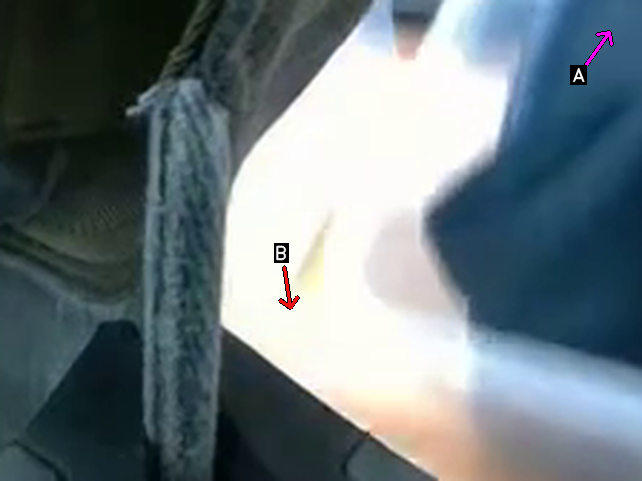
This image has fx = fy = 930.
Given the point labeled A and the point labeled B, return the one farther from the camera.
point labeled B

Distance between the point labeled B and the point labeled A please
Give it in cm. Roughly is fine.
20

